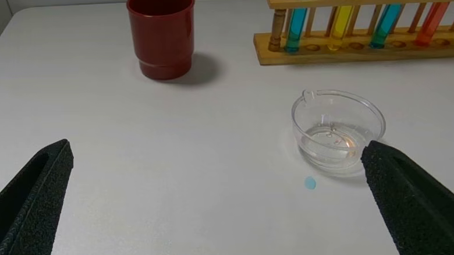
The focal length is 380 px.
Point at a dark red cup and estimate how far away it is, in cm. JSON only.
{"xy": [160, 31], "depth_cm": 43.2}
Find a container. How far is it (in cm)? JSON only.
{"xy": [337, 94], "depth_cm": 40.4}
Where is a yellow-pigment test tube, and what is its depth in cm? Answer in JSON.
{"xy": [340, 22], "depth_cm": 49.0}
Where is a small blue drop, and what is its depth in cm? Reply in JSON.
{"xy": [309, 183], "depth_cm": 36.2}
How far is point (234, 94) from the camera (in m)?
0.461
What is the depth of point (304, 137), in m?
0.368
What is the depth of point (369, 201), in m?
0.346
